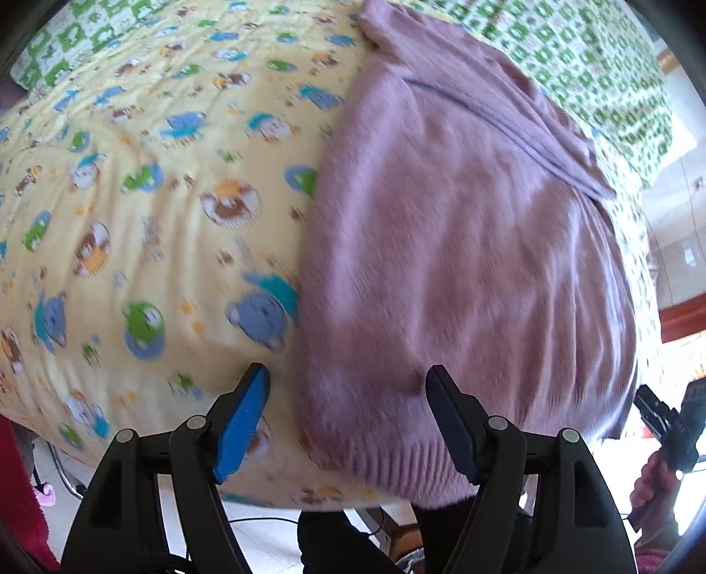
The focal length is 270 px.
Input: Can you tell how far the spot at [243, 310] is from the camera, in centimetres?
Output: 12.1 centimetres.
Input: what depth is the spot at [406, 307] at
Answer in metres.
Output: 0.132 metres.
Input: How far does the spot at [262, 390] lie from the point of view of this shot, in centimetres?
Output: 10.4 centimetres.
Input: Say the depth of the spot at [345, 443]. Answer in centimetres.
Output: 11.4 centimetres.
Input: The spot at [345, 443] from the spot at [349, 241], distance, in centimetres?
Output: 9.7 centimetres.
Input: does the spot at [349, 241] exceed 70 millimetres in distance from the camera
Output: Yes.
